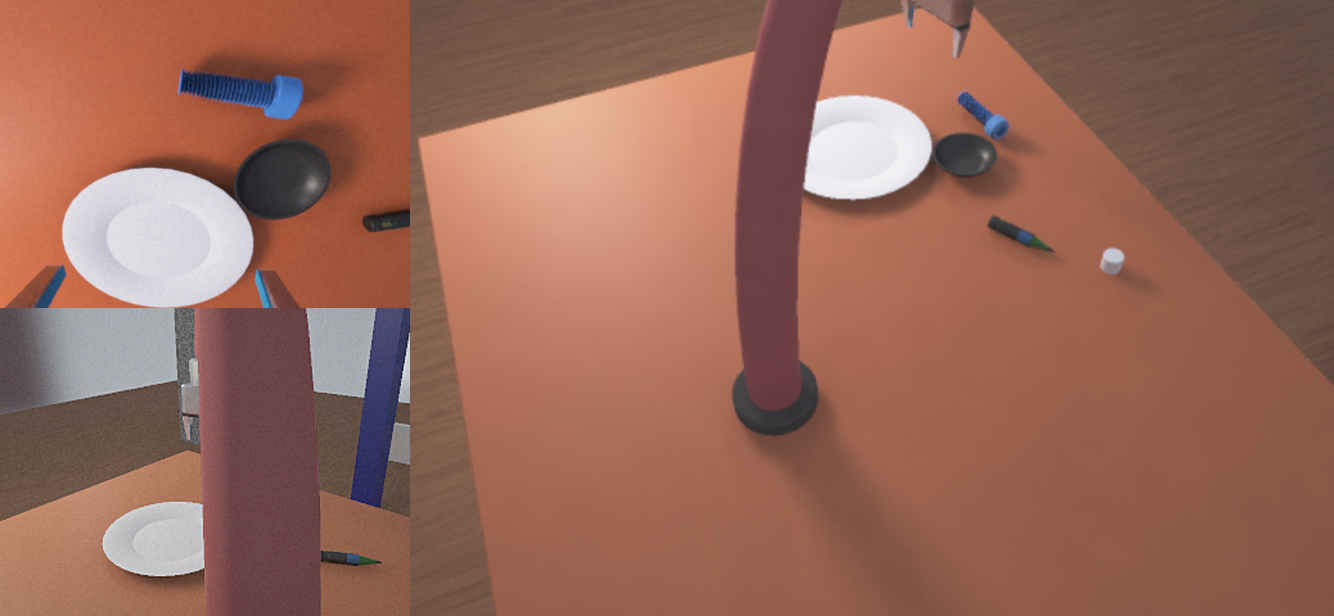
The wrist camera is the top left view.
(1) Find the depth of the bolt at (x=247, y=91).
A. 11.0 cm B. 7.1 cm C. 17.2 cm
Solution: C
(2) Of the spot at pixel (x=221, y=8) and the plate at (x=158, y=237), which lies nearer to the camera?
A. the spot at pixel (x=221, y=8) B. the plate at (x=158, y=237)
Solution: A
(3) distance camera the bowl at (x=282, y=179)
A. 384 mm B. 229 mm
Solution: B
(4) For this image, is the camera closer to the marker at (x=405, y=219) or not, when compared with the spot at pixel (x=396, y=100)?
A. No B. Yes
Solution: A
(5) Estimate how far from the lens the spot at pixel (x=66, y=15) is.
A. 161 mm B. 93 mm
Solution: A
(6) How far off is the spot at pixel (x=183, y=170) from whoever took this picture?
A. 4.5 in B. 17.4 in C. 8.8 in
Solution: C
